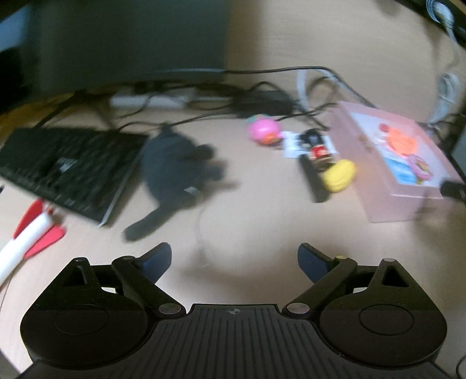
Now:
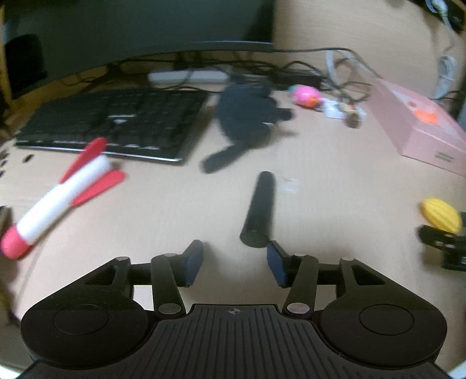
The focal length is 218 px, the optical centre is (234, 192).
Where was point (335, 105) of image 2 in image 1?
[297, 143]
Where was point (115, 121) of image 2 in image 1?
[61, 168]
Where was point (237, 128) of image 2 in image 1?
[159, 192]
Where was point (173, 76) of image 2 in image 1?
[133, 101]
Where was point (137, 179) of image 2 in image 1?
[73, 237]
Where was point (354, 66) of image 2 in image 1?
[335, 85]
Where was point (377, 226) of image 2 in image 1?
hidden
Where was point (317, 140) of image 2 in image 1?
[262, 193]
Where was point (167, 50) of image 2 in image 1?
[116, 80]
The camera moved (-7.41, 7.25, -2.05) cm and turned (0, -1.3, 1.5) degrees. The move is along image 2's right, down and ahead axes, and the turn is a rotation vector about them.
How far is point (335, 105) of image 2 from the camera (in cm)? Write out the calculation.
In image 1: (297, 143)
Lens distortion: too large to triangulate
Depth ≈ 31.8 cm
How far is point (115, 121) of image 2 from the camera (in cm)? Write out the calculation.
In image 1: (61, 168)
Lens distortion: too large to triangulate
Depth ≈ 25.7 cm
